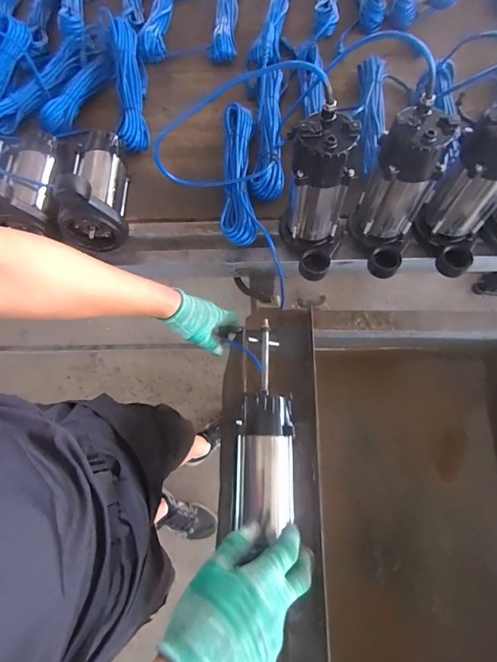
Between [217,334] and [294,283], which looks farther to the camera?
[294,283]

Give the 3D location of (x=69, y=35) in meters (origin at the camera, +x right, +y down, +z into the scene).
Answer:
(-0.449, -0.740, 0.860)

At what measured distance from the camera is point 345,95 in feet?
2.728

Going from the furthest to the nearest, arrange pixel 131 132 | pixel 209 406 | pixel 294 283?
1. pixel 294 283
2. pixel 209 406
3. pixel 131 132

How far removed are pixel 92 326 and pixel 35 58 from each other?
2.992ft

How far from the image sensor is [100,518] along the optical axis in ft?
1.131

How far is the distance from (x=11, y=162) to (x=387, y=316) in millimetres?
790

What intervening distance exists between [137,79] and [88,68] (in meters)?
0.131

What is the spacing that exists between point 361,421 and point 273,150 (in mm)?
623

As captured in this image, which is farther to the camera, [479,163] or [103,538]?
[479,163]

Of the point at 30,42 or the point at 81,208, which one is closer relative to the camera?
the point at 81,208

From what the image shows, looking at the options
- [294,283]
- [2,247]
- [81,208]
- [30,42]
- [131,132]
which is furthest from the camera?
[294,283]

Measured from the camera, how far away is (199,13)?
92.2 centimetres

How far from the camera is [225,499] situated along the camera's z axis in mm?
517

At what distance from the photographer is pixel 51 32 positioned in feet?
2.922

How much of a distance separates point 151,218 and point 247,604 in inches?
26.68

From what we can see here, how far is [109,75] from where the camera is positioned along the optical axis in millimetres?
843

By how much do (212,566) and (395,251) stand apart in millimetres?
561

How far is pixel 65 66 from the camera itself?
84.7 cm

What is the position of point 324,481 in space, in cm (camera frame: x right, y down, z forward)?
(16.5, 32.8, 75.0)

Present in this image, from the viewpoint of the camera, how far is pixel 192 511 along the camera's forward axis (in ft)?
3.842

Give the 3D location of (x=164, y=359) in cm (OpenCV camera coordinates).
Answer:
(-34.5, 11.7, 140.9)

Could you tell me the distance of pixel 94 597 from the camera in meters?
0.316
